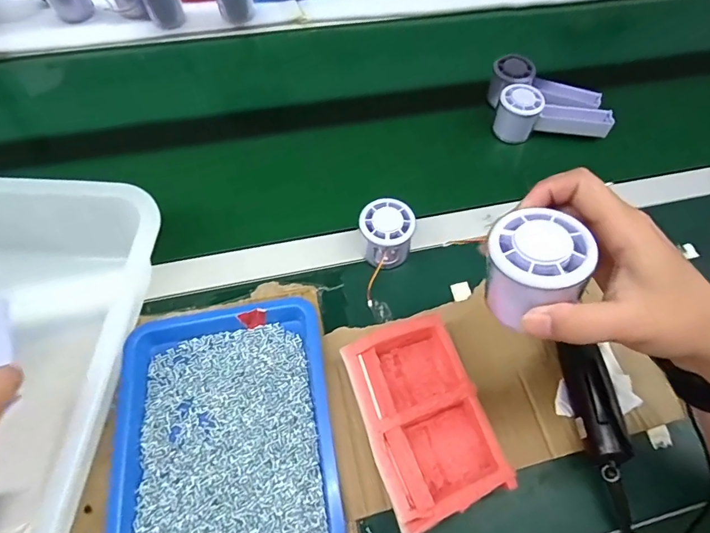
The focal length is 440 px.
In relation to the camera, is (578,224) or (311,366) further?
(311,366)

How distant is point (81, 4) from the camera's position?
691 mm

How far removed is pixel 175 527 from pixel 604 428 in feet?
1.167

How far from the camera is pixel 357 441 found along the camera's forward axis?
0.408 m

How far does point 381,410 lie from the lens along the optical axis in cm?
38.0

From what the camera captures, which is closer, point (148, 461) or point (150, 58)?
point (148, 461)

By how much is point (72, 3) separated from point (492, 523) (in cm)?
87.6

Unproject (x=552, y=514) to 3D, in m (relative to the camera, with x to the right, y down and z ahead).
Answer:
(0.169, 0.210, 0.381)

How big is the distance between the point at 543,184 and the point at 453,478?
256 mm

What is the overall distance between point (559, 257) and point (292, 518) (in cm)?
29.3

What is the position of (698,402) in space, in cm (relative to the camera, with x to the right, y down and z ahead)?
(22.8, 9.0, 28.4)

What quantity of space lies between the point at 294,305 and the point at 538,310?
10.33 inches

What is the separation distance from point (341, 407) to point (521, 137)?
415mm

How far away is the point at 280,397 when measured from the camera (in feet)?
1.370

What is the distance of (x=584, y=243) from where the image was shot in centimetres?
23.6

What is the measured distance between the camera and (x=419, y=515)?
34.1cm

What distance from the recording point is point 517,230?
248 mm

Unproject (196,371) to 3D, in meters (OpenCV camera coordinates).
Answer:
(-0.148, 0.097, 0.438)

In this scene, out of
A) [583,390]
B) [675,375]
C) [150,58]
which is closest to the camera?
[675,375]

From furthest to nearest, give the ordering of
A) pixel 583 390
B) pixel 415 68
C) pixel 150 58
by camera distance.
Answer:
1. pixel 415 68
2. pixel 150 58
3. pixel 583 390

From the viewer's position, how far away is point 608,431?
365 mm

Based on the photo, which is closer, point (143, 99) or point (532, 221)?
point (532, 221)

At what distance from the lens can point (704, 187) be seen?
30.12 inches
